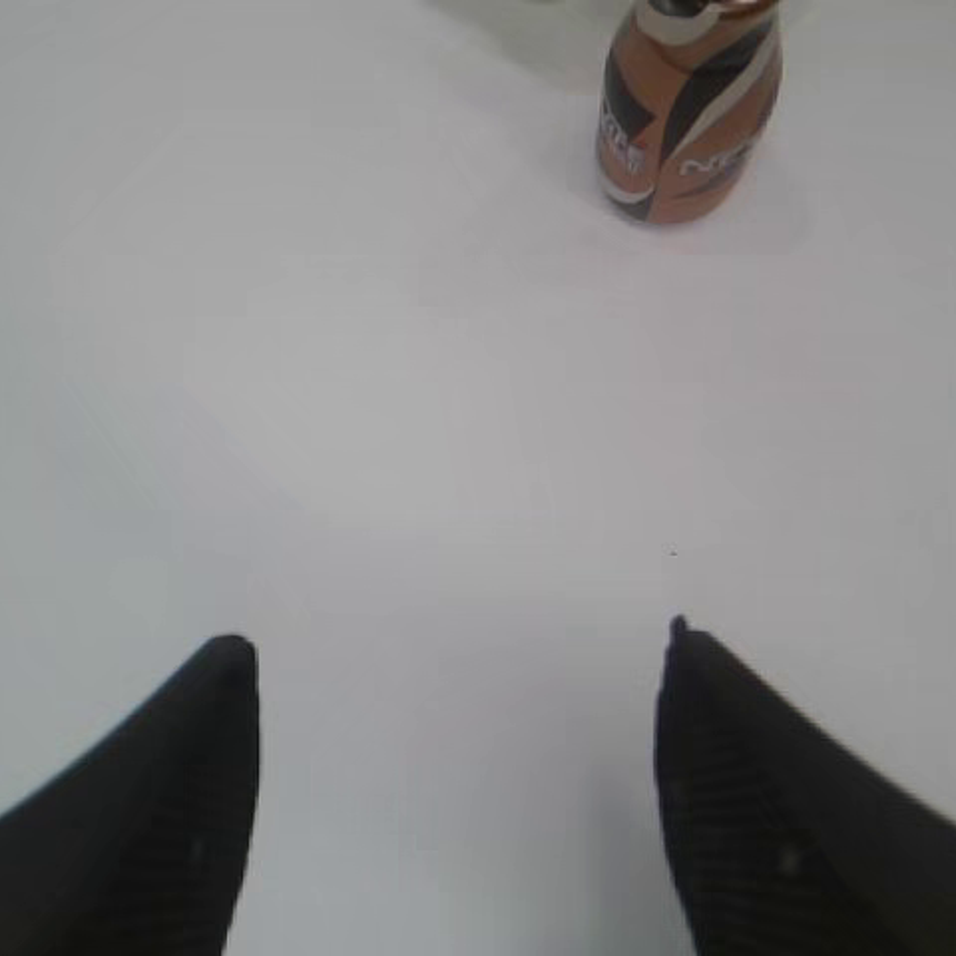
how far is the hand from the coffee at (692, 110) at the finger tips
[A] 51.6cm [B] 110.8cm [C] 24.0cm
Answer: [C] 24.0cm
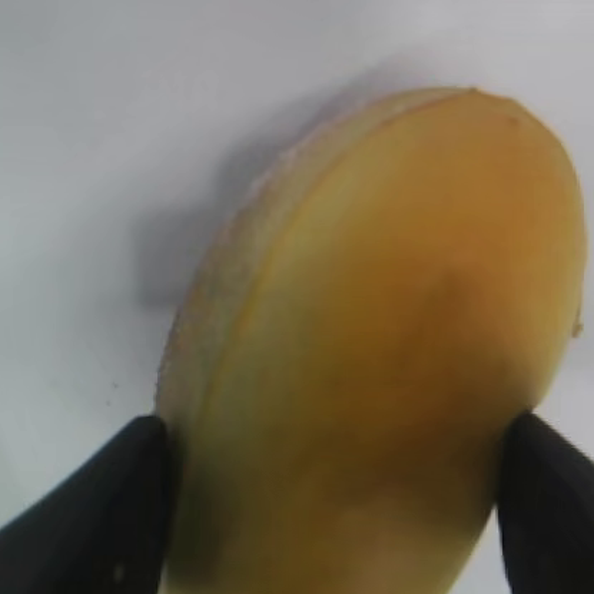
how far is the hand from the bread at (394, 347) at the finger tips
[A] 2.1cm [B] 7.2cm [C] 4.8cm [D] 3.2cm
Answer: [D] 3.2cm
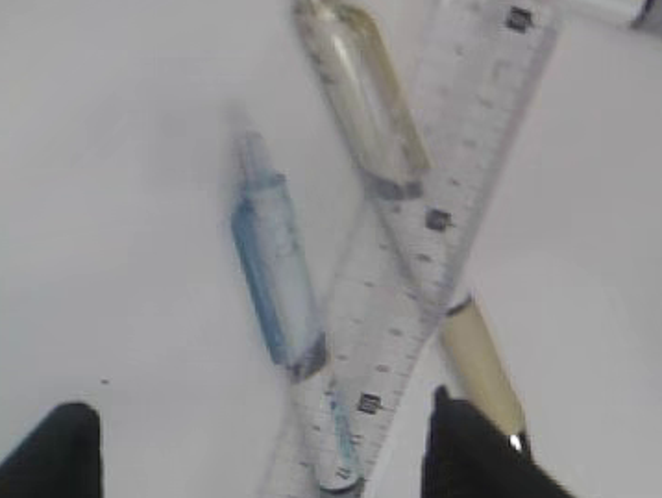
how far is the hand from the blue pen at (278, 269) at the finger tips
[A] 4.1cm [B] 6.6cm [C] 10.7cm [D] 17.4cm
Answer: [C] 10.7cm
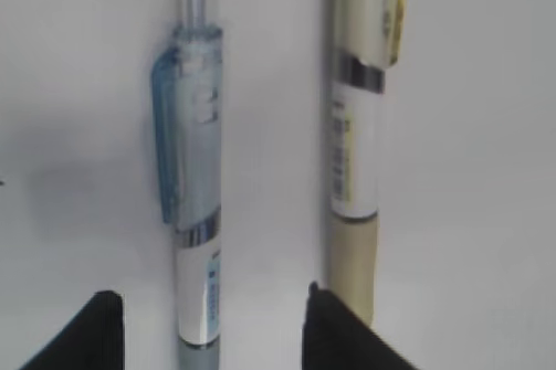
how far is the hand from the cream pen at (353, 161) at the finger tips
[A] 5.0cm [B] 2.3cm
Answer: [A] 5.0cm
